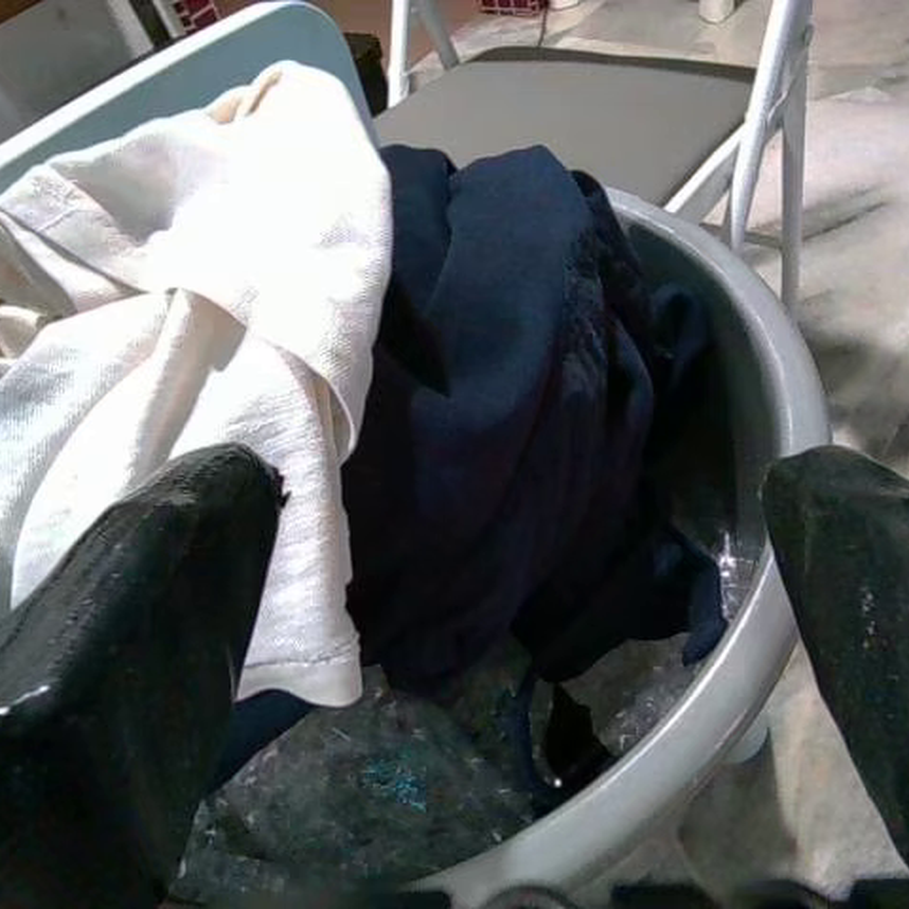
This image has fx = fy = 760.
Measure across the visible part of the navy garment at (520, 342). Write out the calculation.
Real size ≈ 16.1 cm
Opposite edges: (510, 153), (539, 669)
Size in pixels = √((539 − 510)² + (669 − 153)²) = 517 px
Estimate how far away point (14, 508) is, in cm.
14.0
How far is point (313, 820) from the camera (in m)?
0.201
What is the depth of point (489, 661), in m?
0.232
